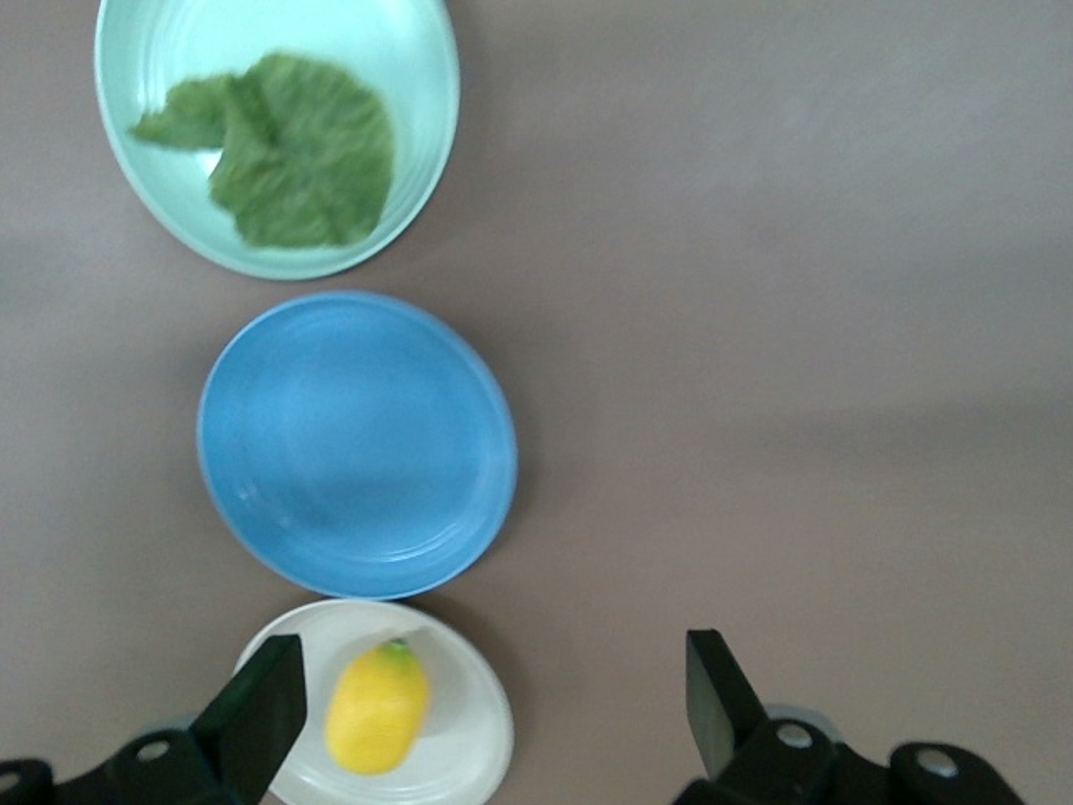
What distance is the lemon located at 378,710 from the camera at?
Options: 23.2 centimetres | 39.3 centimetres | 113.2 centimetres | 66.7 centimetres
39.3 centimetres
How broad is the lemon located at 378,710?
Options: 6.0 centimetres | 11.4 centimetres
6.0 centimetres
